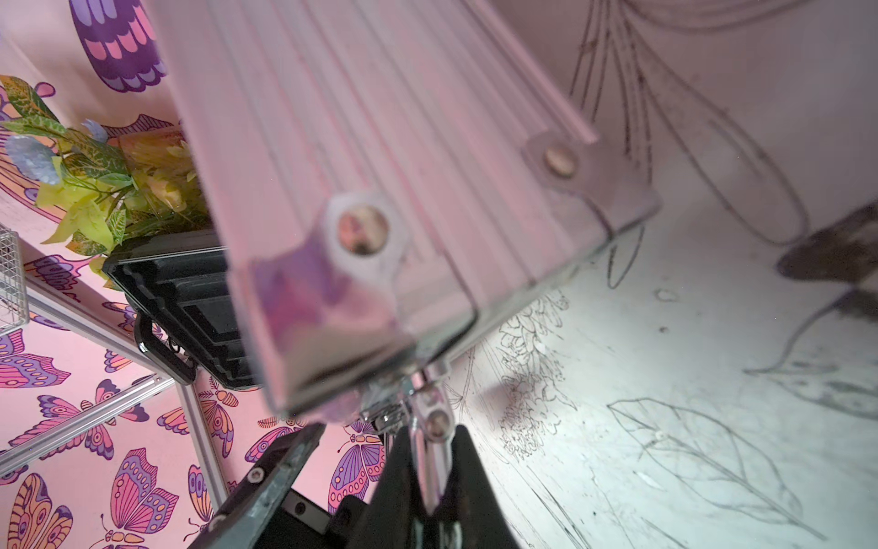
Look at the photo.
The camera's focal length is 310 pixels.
Are my finger tips less than 2 inches off from the latch at (419, 412)? (yes/no)

yes

